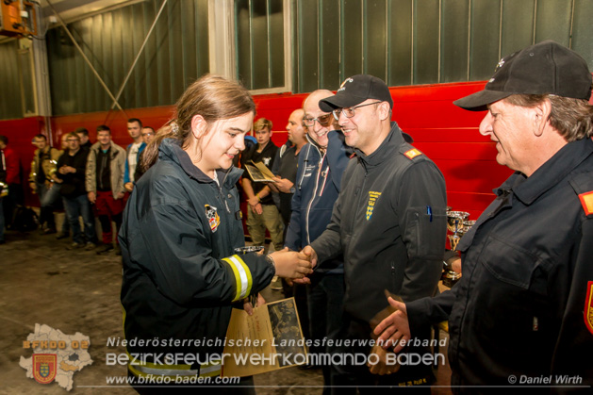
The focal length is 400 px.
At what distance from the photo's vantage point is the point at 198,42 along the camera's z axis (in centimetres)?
706

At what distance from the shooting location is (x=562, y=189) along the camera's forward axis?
117 cm

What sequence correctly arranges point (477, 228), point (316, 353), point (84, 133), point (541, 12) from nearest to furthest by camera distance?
1. point (477, 228)
2. point (316, 353)
3. point (541, 12)
4. point (84, 133)

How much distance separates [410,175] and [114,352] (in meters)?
3.25

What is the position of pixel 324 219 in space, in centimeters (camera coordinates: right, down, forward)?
(21, 16, 294)

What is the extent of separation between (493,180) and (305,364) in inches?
110

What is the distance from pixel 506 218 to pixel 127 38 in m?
8.67

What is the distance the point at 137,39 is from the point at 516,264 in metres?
8.50

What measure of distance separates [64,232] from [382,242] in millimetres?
7880

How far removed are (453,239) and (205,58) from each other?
561 cm

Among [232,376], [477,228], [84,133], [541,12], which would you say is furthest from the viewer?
[84,133]

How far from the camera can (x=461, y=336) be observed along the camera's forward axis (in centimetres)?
135

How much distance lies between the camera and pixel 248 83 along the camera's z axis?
6.64m

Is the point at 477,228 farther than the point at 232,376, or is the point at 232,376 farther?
the point at 232,376

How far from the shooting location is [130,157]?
635 cm

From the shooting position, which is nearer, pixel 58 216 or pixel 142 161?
pixel 142 161

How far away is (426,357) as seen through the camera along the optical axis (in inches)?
76.3

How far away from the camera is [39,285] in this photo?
5.40 metres

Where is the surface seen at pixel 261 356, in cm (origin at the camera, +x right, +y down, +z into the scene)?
(-15, 70, 176)

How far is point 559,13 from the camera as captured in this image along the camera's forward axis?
158 inches

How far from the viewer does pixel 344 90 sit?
7.49 feet

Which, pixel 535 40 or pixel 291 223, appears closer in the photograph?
pixel 291 223

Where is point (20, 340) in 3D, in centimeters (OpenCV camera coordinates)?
(-268, 139, 391)
